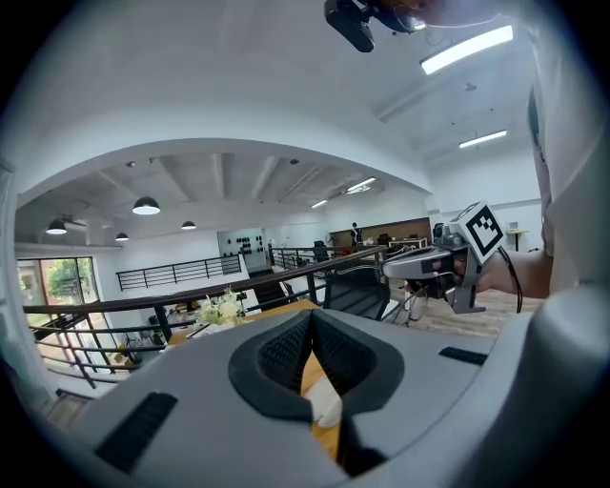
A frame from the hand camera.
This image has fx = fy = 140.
(1) Point to a railing, then give the depth in m. Not visible? Then just say 'unknown'.
Solution: (195, 296), 0.88 m
(2) What's the camera's distance to the spot at pixel (384, 211)? Report lengths in m.
Solution: 5.72 m
(3) From the camera's viewpoint, is the spot at pixel (208, 261) closer in than the spot at pixel (410, 214)? (yes/no)
Solution: no
